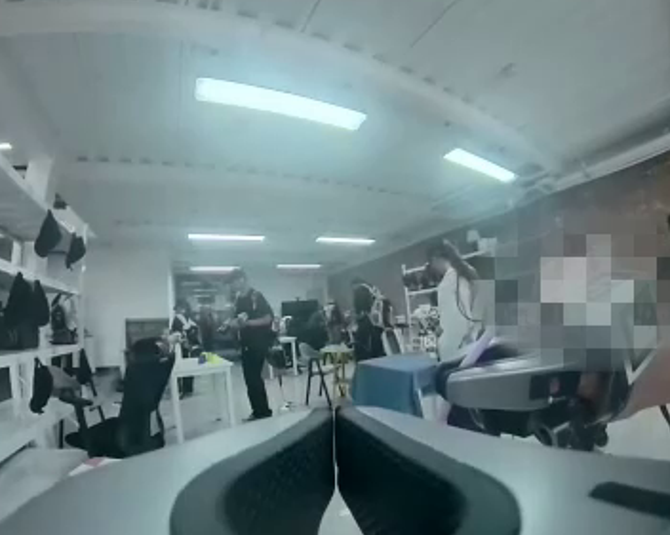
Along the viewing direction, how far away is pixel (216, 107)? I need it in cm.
216.2 cm
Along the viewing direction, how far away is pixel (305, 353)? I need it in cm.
371.8 cm
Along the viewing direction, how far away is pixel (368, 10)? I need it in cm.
142.8 cm
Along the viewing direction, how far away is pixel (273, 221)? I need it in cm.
472.8 cm
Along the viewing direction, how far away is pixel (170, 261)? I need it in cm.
472.1 cm
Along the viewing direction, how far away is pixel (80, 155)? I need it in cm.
229.2 cm
